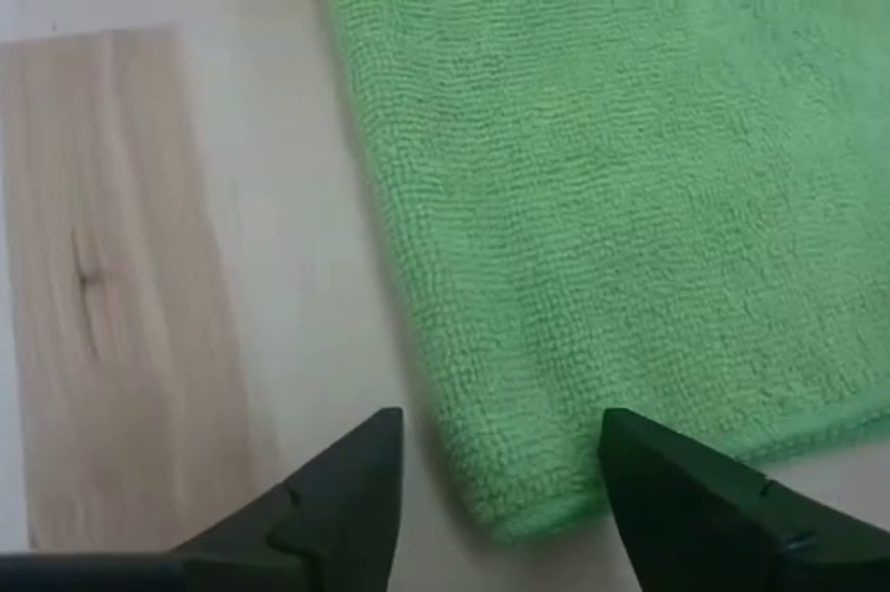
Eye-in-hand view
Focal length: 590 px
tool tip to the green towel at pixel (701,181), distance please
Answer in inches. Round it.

approximately 3 in

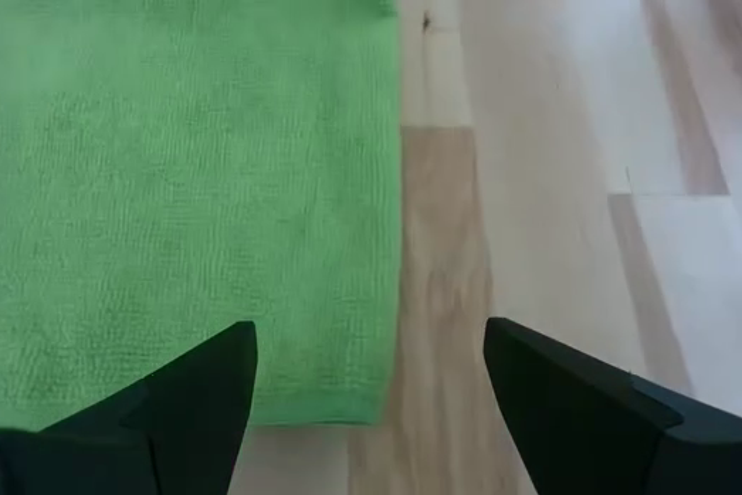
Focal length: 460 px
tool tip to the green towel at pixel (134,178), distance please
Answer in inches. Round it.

approximately 4 in

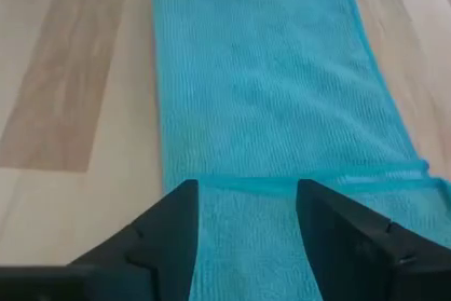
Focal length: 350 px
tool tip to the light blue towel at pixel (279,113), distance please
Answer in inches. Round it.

approximately 4 in

